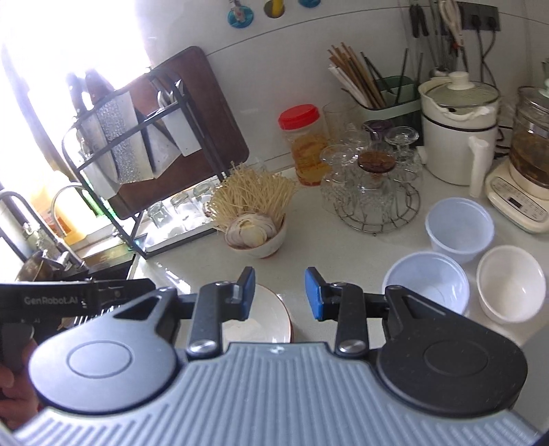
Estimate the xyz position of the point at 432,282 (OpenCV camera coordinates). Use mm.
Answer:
(226, 105, 312)

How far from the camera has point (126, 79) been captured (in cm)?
48.1

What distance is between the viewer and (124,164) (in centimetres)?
44.2

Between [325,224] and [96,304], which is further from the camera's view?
[325,224]

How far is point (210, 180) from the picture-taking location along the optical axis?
580 mm

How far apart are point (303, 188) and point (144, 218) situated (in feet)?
1.480

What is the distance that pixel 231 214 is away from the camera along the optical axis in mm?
443

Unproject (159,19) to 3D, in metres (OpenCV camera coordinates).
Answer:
(-0.266, -0.428, 0.399)

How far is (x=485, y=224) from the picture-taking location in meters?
0.304

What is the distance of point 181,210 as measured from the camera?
60.0 cm

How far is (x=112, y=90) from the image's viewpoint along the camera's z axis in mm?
356

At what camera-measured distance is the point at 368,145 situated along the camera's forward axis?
41.6cm

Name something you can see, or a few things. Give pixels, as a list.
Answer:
- white bowl (511, 285)

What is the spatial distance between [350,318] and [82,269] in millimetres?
937

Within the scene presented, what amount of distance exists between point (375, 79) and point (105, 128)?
1.922ft

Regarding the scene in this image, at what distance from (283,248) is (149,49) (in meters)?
0.537

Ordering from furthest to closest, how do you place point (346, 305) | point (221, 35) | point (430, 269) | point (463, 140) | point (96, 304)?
point (221, 35) → point (463, 140) → point (430, 269) → point (96, 304) → point (346, 305)

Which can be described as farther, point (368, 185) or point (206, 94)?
point (206, 94)
